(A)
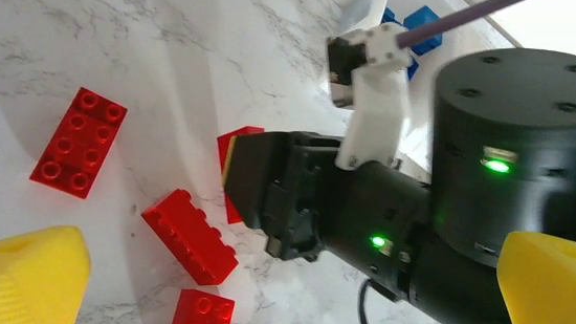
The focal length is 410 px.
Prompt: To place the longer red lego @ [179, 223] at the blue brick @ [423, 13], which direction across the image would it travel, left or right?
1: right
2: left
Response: 1

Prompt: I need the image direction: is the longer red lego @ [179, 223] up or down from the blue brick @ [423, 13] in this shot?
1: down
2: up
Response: 1

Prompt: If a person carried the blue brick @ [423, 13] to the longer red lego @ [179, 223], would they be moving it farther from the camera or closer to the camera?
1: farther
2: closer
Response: 2

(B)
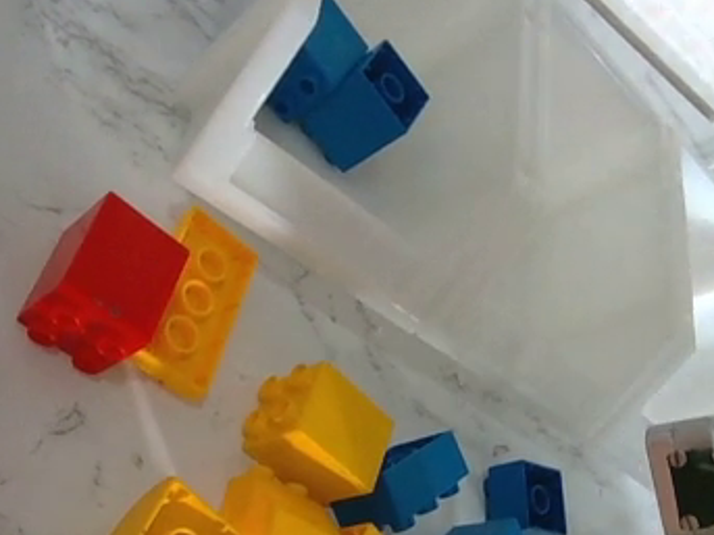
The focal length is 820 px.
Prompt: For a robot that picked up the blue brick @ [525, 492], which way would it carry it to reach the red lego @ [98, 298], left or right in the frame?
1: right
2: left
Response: 2

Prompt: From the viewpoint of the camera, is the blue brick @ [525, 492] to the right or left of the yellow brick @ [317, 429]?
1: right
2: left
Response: 1

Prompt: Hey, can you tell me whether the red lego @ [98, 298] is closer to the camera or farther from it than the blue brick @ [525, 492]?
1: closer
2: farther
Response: 1

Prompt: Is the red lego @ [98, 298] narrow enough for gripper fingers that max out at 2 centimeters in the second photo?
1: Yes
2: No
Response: 2

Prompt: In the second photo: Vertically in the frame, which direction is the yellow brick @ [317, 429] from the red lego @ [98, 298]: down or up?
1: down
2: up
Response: 1

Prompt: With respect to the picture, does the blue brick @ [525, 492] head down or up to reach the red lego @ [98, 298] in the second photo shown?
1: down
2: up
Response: 2

